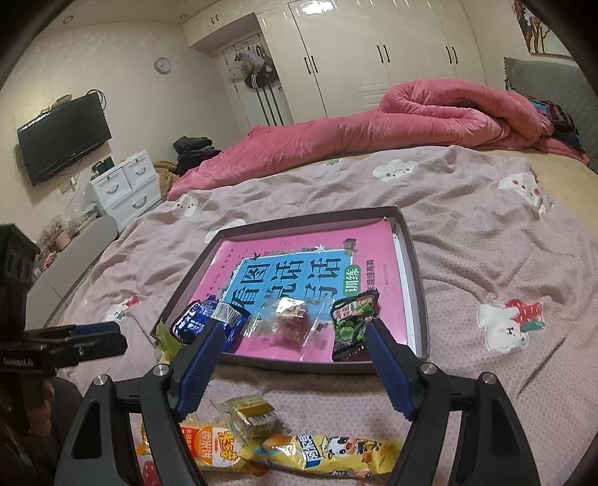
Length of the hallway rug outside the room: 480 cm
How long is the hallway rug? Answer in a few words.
480 cm

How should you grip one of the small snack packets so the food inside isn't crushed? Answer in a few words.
Gently, by its sealed edge

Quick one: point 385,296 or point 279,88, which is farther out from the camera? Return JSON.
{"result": "point 279,88"}

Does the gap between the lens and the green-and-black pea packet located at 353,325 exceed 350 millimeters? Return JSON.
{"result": false}

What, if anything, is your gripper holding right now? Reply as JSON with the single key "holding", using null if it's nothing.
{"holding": null}

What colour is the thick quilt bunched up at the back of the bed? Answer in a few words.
Pink

